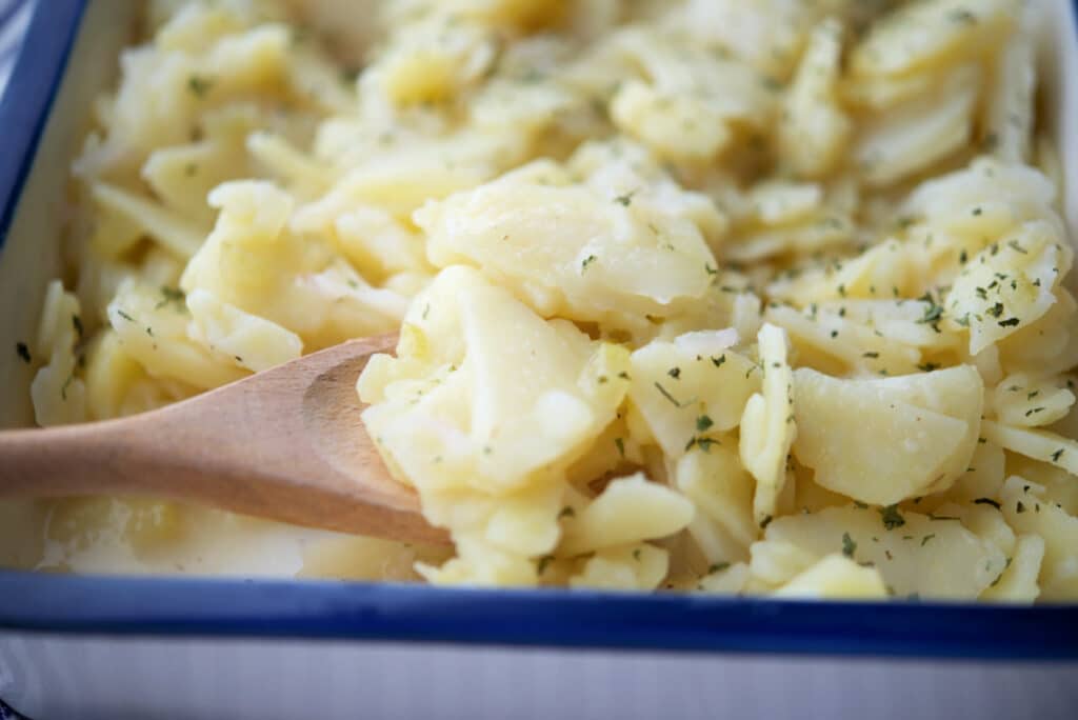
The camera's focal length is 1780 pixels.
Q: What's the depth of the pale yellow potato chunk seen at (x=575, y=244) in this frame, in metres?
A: 0.308 metres
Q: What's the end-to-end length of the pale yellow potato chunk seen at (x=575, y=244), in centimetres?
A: 5.3 centimetres
